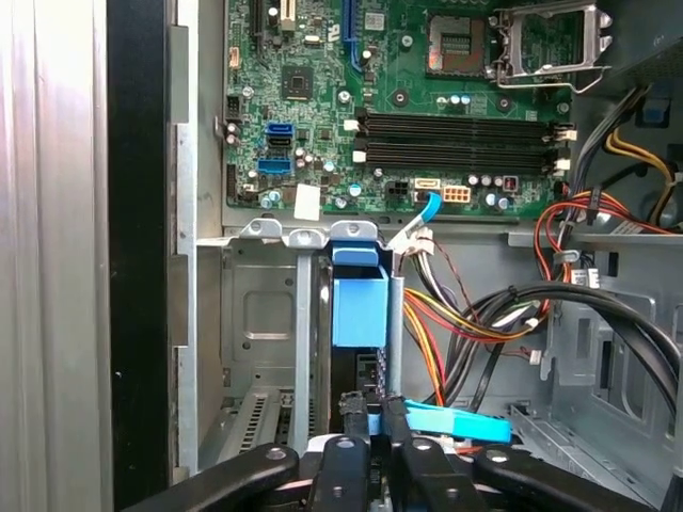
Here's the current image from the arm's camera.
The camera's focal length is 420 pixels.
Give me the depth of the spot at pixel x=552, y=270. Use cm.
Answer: roughly 30.0 cm
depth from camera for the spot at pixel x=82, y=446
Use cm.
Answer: roughly 31.1 cm
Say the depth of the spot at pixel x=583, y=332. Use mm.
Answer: roughly 270 mm
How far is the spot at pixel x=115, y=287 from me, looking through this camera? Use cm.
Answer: roughly 13.7 cm
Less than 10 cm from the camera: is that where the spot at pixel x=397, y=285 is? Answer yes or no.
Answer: no
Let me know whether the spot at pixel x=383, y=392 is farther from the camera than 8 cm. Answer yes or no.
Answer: yes
